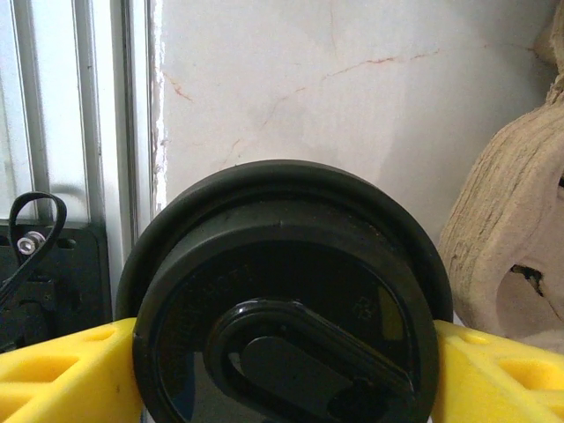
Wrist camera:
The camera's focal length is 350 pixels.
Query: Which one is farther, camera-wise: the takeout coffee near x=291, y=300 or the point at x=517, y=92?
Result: The point at x=517, y=92.
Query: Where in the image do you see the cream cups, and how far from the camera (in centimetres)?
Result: I'd need a view that shows the cream cups, and this one doesn't.
